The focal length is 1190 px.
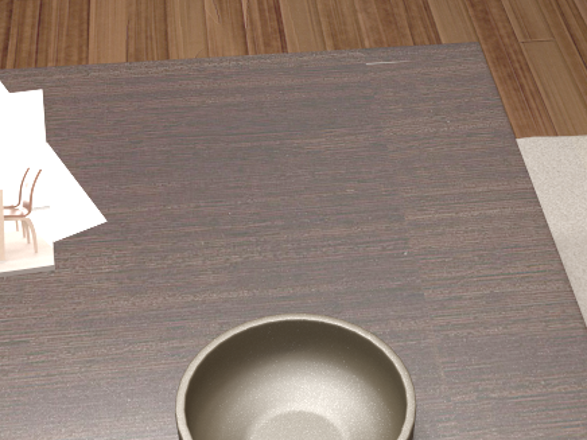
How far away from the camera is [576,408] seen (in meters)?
1.17

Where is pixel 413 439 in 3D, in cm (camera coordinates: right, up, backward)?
(12, -21, -115)

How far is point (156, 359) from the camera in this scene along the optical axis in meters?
1.23

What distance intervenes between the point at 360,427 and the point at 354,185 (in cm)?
38

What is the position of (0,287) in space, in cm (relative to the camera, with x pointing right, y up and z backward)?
(-32, -7, -131)

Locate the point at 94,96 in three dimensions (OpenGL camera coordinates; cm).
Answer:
(-26, 16, -157)

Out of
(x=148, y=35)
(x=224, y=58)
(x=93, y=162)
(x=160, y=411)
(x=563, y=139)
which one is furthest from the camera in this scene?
(x=148, y=35)

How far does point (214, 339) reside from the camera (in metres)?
1.14

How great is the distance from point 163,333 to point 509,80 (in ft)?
4.89

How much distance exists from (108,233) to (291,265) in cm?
22

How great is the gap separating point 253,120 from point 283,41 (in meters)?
1.18

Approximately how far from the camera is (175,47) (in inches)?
105

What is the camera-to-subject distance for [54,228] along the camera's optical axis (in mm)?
1381

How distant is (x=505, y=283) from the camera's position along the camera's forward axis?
1.30 m

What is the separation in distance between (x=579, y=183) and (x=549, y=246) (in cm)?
98

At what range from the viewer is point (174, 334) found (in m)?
1.25

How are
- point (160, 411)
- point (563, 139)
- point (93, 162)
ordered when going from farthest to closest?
point (563, 139), point (93, 162), point (160, 411)

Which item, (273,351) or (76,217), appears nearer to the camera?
(273,351)

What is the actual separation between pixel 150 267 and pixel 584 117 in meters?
1.38

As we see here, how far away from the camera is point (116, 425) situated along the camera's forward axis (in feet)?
3.82

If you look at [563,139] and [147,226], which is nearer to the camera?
[147,226]

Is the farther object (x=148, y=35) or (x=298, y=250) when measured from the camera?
(x=148, y=35)

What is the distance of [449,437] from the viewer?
1.15 meters
